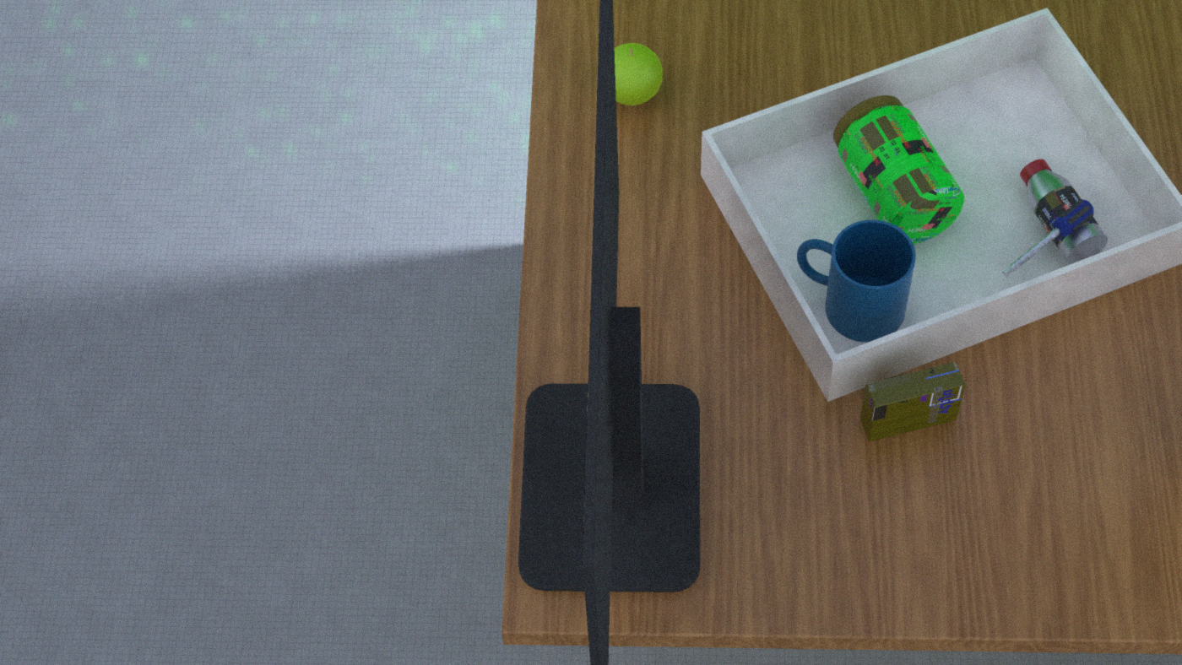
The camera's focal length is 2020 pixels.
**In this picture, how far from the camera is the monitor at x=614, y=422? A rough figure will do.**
1.8 meters

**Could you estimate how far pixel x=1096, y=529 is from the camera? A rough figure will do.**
1.9 meters

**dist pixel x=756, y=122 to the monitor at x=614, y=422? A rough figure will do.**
0.5 meters

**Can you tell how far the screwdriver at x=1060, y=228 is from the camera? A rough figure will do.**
2.0 meters

